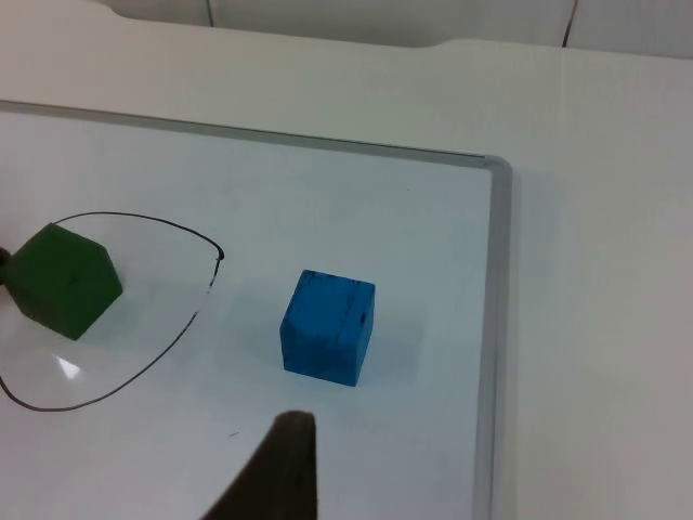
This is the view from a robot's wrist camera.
Tell me if the green cube seen at (68, 277) would slide into a 14 cm opening without touching the sides. -> Yes.
